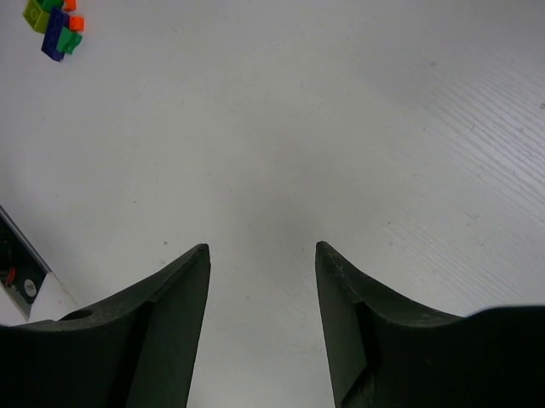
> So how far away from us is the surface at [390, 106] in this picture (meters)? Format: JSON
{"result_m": 0.290}
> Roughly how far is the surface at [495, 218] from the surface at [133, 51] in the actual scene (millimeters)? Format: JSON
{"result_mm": 426}
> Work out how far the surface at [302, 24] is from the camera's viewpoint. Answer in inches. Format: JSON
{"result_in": 12.4}
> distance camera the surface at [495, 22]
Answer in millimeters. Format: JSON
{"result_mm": 252}
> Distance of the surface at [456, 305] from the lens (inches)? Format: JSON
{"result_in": 11.3}
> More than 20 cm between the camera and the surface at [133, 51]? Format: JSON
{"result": true}
